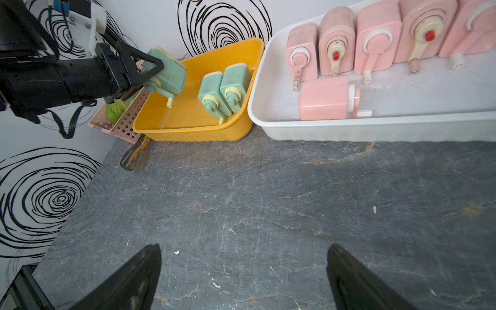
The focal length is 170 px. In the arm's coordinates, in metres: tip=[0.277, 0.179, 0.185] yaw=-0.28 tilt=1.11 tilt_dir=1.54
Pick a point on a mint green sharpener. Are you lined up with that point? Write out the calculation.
Mint green sharpener: at (236, 79)
Going straight down, the gripper lands at: (302, 268)
Error right in the image ≈ -0.059 m
Error up in the image ≈ 0.297 m
Image right, in the arm's axes = (cos(yaw), sin(yaw)) = (cos(-0.28), sin(-0.28)) = (0.961, -0.276)
Image up, in the arm's axes = (-sin(yaw), cos(yaw)) = (0.276, 0.961)
Move = error right * image right + error up * image up = -0.059 * (0.961, -0.276) + 0.297 * (0.276, 0.961) = (0.025, 0.302) m
Goal = tip + move = (0.277, 0.179) + (0.025, 0.302) = (0.302, 0.481) m
Distance to move = sqrt(0.025^2 + 0.302^2) = 0.303 m
Lined up (within 0.02 m)? 0.303 >= 0.02, so no
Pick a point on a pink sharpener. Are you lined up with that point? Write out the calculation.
Pink sharpener: at (379, 17)
Going straight down, the gripper lands at: (302, 268)
Error right in the image ≈ 0.180 m
Error up in the image ≈ 0.292 m
Image right, in the arm's axes = (cos(yaw), sin(yaw)) = (cos(-0.28), sin(-0.28)) = (0.961, -0.276)
Image up, in the arm's axes = (-sin(yaw), cos(yaw)) = (0.276, 0.961)
Move = error right * image right + error up * image up = 0.180 * (0.961, -0.276) + 0.292 * (0.276, 0.961) = (0.254, 0.231) m
Goal = tip + move = (0.277, 0.179) + (0.254, 0.231) = (0.531, 0.410) m
Distance to move = sqrt(0.254^2 + 0.231^2) = 0.343 m
Lined up (within 0.02 m)? 0.343 >= 0.02, so no
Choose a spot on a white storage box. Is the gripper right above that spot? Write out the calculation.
White storage box: at (436, 105)
Going straight down, the gripper lands at: (302, 268)
Error right in the image ≈ 0.217 m
Error up in the image ≈ 0.181 m
Image right, in the arm's axes = (cos(yaw), sin(yaw)) = (cos(-0.28), sin(-0.28)) = (0.961, -0.276)
Image up, in the arm's axes = (-sin(yaw), cos(yaw)) = (0.276, 0.961)
Move = error right * image right + error up * image up = 0.217 * (0.961, -0.276) + 0.181 * (0.276, 0.961) = (0.258, 0.114) m
Goal = tip + move = (0.277, 0.179) + (0.258, 0.114) = (0.535, 0.293) m
Distance to move = sqrt(0.258^2 + 0.114^2) = 0.282 m
Lined up (within 0.02 m)? 0.282 >= 0.02, so no
